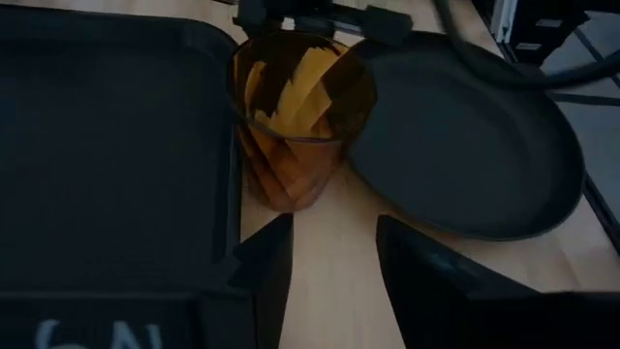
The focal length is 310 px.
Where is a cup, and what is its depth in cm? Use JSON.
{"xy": [302, 92], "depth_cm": 23.5}
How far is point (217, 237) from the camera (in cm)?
23.4
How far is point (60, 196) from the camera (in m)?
0.23
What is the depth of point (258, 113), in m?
0.24
